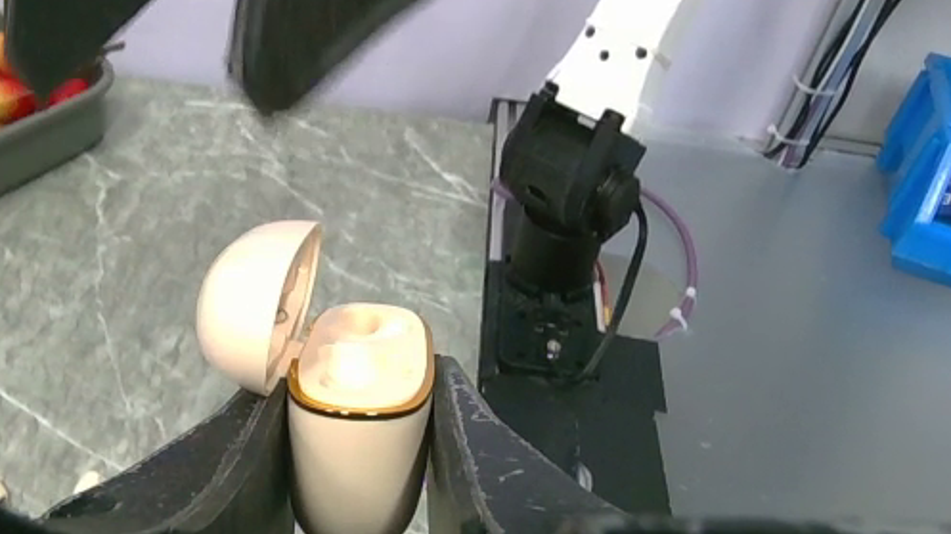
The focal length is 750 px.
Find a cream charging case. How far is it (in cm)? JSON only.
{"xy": [356, 372], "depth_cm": 11.4}
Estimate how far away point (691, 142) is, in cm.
76.8
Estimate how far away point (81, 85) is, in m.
0.641
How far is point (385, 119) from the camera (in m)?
0.756
